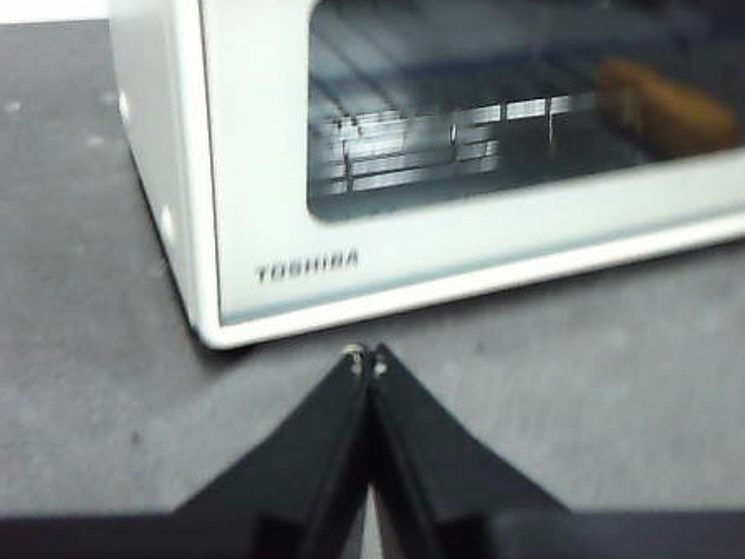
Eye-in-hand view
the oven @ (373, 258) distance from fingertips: 16.8 cm
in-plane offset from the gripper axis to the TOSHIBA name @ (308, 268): left: 2.3 cm; down: 4.5 cm
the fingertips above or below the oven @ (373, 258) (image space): below
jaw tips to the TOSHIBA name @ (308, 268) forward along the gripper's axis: 15.1 cm
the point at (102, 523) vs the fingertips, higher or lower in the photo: lower
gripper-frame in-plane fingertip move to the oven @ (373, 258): right: 0.1 cm; down: 4.6 cm
